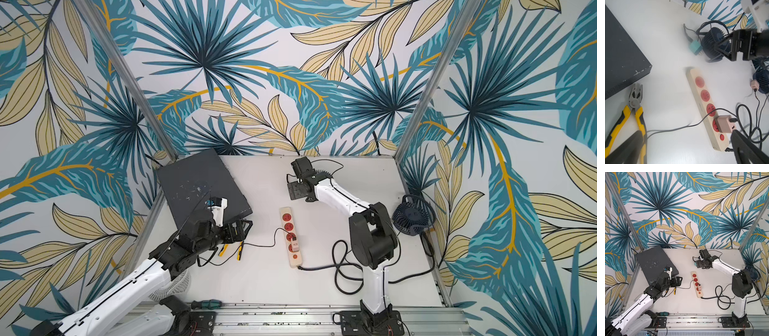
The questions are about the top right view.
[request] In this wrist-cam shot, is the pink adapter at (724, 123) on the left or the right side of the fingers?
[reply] right
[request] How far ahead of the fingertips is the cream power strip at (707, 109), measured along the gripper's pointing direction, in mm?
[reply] 153
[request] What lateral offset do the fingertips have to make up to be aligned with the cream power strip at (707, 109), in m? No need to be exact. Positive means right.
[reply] 0.07
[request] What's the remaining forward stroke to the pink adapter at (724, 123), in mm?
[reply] 115
